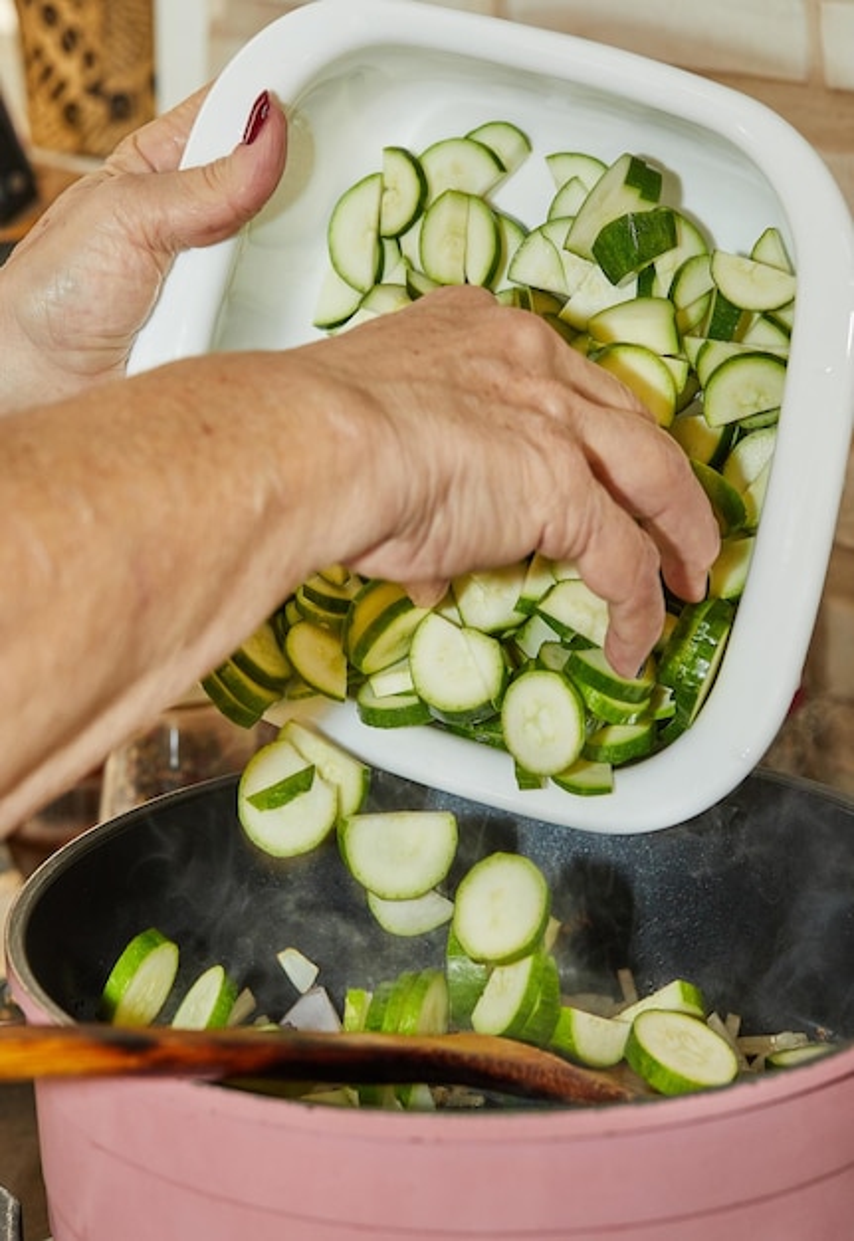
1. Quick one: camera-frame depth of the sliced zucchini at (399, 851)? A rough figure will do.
Approx. 815 mm.
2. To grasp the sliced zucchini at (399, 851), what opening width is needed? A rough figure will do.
Approx. 36 mm.
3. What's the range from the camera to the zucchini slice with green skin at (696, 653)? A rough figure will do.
Approx. 775 mm.
